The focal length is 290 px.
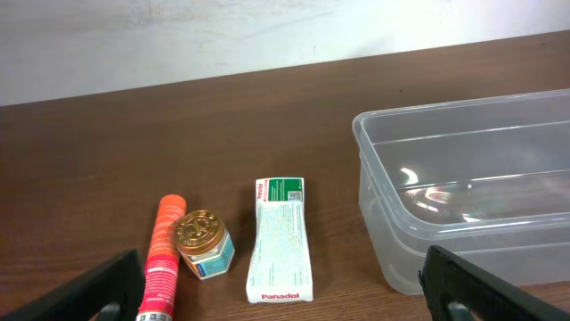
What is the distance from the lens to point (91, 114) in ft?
1.689

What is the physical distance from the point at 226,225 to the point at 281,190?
6.9 cm

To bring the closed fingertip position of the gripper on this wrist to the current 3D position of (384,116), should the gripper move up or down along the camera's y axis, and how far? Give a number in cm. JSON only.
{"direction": "up", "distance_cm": 7.5}

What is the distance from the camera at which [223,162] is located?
0.378 m

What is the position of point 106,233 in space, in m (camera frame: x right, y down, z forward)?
(-0.191, 0.076, 0.305)

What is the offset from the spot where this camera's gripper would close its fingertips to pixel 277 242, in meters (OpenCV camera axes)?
(-0.007, 0.034, 0.149)

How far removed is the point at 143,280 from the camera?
9.7 centimetres

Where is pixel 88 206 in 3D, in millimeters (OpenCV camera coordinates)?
(-233, 53, 338)

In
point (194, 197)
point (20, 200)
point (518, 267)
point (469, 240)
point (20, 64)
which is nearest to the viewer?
point (469, 240)

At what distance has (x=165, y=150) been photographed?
41.1cm

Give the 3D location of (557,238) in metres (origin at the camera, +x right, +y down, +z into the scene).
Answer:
(0.179, 0.051, 0.189)

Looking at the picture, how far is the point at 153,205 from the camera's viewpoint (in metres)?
0.331

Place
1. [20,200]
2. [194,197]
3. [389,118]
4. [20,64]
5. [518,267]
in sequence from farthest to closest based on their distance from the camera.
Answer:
[20,64] > [20,200] > [194,197] > [389,118] > [518,267]

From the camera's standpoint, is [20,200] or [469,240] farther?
[20,200]

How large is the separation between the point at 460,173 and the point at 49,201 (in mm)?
483

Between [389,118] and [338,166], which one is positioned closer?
[389,118]

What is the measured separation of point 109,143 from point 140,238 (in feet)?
0.703

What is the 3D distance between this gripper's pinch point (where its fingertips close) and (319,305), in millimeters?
160

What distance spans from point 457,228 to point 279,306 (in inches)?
5.73

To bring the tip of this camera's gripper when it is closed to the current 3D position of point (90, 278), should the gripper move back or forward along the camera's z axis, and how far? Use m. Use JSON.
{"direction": "back", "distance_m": 0.023}

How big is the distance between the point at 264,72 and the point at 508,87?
0.425 m

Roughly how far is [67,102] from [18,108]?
0.093 metres

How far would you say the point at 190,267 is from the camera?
24.7cm

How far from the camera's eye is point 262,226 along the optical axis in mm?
257

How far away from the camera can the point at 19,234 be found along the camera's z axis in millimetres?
314

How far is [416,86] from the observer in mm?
490

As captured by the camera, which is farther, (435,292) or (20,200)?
(20,200)
